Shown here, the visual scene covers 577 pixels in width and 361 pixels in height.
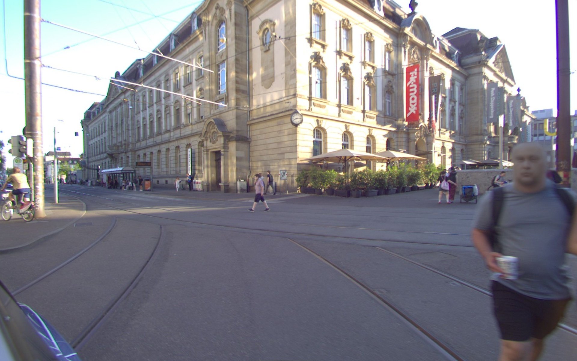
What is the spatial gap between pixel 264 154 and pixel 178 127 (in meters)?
17.1

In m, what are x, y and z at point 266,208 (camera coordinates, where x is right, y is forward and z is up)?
(-0.80, 13.51, -1.25)

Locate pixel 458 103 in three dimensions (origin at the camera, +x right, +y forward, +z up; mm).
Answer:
(26804, 46140, 11361)

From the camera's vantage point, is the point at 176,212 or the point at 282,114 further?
the point at 282,114

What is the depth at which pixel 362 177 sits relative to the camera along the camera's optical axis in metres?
18.9

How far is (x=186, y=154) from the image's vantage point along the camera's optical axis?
1438 inches

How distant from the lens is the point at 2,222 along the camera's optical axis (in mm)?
10488

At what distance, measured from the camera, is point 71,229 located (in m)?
8.93

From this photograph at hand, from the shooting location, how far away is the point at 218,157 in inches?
1171

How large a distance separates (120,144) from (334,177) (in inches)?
1980

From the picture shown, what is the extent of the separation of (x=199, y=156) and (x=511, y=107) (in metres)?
55.7

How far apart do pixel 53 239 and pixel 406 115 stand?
110ft

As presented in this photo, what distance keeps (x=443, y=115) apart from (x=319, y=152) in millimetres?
26602

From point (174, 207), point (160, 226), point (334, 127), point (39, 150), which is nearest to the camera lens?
point (160, 226)

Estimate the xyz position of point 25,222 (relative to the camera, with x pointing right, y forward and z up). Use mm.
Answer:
(-8821, 10227, -1422)

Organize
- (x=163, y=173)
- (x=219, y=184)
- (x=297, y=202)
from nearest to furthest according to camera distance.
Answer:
(x=297, y=202) → (x=219, y=184) → (x=163, y=173)

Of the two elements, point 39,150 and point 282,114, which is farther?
point 282,114

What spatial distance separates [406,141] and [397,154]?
6481mm

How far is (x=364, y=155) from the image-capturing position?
2381cm

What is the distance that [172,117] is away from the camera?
130ft

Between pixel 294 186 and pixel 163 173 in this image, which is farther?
pixel 163 173

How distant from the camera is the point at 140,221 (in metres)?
10.4

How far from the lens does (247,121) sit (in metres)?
27.5
